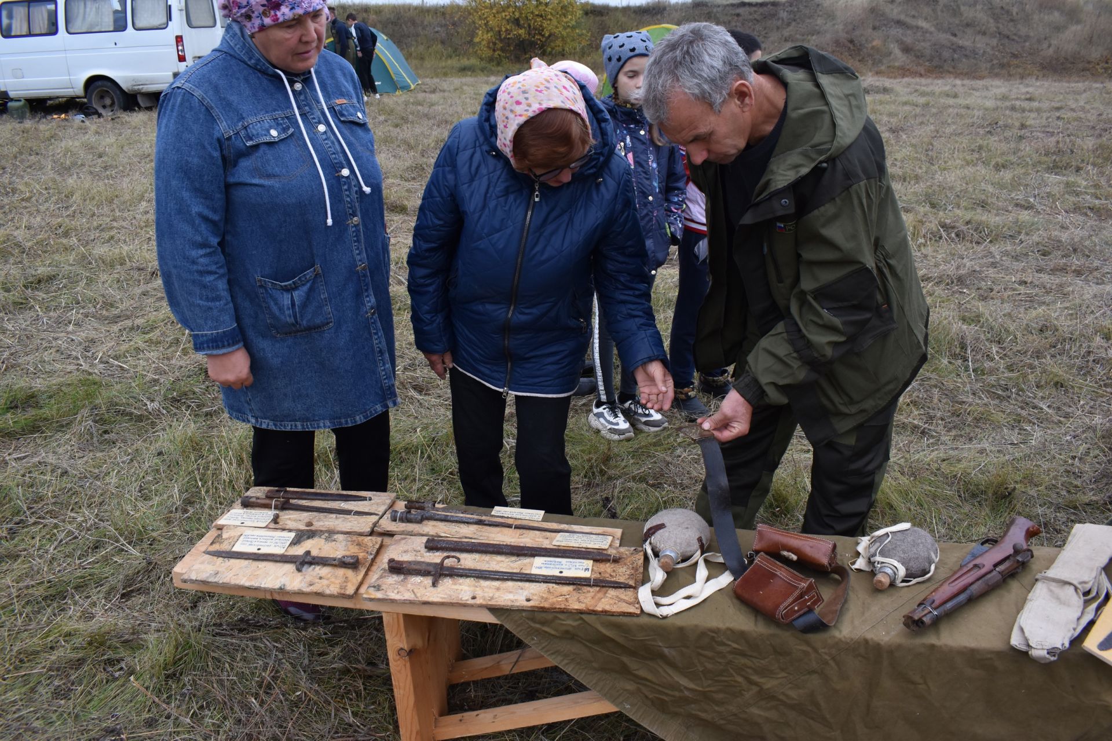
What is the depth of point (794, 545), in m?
1.93
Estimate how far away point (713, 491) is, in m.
1.97
